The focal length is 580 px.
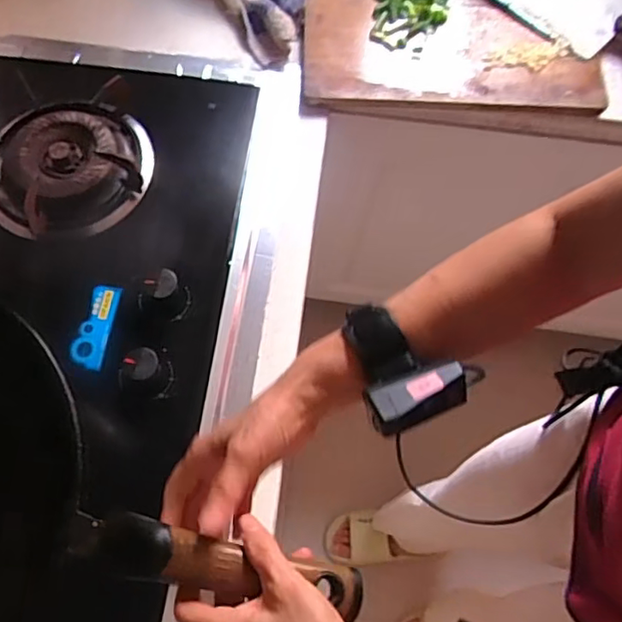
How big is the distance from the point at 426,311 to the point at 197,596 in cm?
24.9

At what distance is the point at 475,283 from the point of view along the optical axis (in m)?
0.422

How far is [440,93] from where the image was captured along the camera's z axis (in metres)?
0.776

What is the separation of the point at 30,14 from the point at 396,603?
1.242m

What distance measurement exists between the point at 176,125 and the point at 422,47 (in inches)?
13.45

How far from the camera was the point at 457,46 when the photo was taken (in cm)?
81.4

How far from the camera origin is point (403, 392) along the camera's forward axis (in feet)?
1.316

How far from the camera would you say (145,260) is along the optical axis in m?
0.734

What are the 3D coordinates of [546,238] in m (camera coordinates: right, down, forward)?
(0.153, -0.048, 0.413)

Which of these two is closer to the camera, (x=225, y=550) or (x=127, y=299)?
(x=225, y=550)

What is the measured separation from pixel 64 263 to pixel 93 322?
0.472 ft

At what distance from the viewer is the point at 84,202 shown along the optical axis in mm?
654

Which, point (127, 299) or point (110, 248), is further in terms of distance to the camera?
point (110, 248)

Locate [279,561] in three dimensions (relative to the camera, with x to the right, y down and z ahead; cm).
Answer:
(-2.0, 15.5, 35.7)

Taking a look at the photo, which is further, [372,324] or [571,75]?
[571,75]

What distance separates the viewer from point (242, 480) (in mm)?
384

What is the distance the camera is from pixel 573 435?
0.607 meters

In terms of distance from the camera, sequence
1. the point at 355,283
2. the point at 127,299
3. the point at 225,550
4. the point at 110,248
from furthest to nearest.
the point at 355,283 > the point at 110,248 > the point at 127,299 > the point at 225,550

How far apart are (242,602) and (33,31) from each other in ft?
2.676

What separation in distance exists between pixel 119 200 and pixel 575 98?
579 mm

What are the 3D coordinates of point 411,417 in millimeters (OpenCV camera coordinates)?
(65, 71, 398)

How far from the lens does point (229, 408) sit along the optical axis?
1.927ft

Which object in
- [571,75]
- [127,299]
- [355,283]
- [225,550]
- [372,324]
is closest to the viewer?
[225,550]
